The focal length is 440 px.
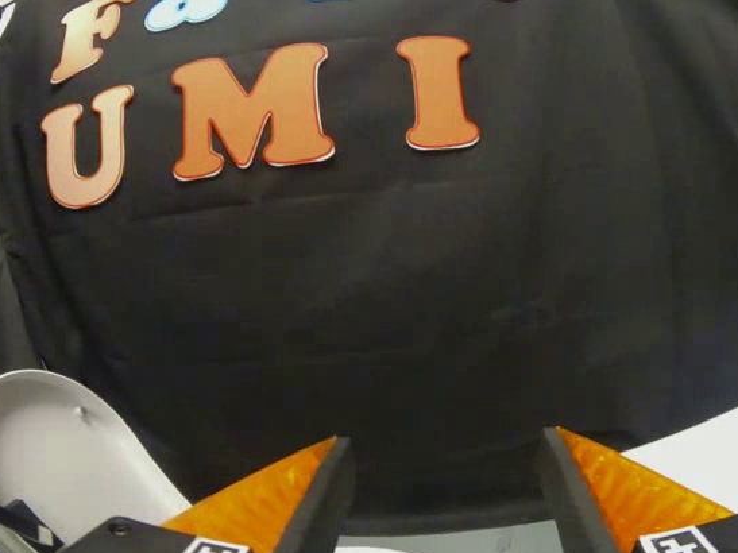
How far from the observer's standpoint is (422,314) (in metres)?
1.010

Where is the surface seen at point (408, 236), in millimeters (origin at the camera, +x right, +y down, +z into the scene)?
(87, -103, 993)

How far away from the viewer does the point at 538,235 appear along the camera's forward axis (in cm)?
98.2

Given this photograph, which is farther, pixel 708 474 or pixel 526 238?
pixel 526 238

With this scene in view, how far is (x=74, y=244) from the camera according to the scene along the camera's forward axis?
1019mm

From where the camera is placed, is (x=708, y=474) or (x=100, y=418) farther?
(x=100, y=418)

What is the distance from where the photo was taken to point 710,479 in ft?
1.054

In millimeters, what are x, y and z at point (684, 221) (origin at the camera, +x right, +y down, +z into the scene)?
(781, -156, 892)

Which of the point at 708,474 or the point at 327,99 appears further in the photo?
the point at 327,99

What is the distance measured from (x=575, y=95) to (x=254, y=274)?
3.056 feet

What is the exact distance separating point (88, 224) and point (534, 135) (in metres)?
1.180

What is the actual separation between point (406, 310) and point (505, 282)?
24.3 centimetres

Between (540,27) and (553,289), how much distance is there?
2.606 ft

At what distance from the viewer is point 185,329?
1.040m

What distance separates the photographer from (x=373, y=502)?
1.079m

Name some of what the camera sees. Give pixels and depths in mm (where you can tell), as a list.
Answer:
- black cloth wall (409, 301): 1008 mm
- white oval plastic toilet lid (50, 456)

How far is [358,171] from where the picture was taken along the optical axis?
3.211 feet

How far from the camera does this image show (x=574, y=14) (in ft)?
2.929
